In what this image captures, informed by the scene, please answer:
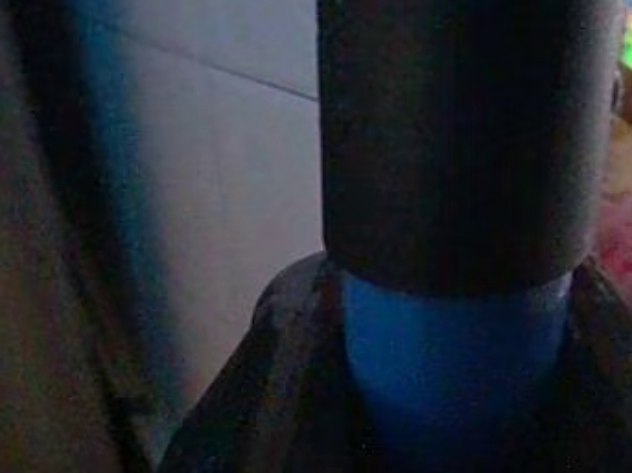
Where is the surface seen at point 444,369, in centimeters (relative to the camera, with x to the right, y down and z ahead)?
(1.1, 1.1, 6.2)

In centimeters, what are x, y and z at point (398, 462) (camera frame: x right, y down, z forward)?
(0.8, 2.1, 6.8)

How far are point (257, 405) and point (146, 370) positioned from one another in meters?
0.79

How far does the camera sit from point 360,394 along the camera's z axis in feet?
0.22

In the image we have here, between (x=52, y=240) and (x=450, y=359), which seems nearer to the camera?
(x=450, y=359)

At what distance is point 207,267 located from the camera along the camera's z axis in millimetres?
613

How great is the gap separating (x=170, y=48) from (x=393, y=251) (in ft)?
1.67

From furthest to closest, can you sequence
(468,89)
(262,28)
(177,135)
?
1. (177,135)
2. (262,28)
3. (468,89)

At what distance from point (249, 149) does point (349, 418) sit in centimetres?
43.2

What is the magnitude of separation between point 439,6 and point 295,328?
0.102 feet

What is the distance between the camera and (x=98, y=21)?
631 millimetres

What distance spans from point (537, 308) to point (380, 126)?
20mm

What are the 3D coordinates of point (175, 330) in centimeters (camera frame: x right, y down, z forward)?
(-13.3, 9.1, 73.2)

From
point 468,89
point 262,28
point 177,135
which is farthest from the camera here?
point 177,135

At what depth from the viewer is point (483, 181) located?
56mm

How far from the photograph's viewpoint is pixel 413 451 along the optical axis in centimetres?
6.7

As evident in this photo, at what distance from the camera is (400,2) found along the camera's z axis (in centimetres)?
5.5

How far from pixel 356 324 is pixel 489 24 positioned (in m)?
0.03

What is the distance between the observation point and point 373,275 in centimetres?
6.3

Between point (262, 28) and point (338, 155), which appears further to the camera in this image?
point (262, 28)

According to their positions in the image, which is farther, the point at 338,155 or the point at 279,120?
the point at 279,120

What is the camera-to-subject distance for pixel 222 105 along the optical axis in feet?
1.65

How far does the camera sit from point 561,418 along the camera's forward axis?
0.219ft
